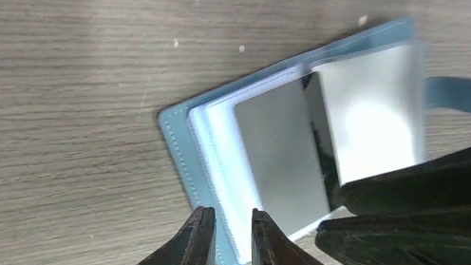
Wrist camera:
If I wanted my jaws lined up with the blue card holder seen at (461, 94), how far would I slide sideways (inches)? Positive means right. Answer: 5.2
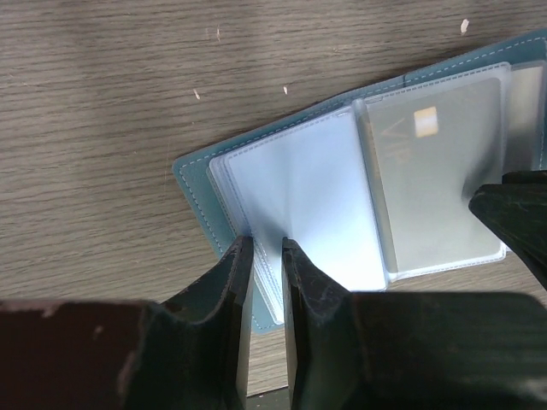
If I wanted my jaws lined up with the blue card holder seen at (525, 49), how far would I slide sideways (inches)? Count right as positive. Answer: 3.9
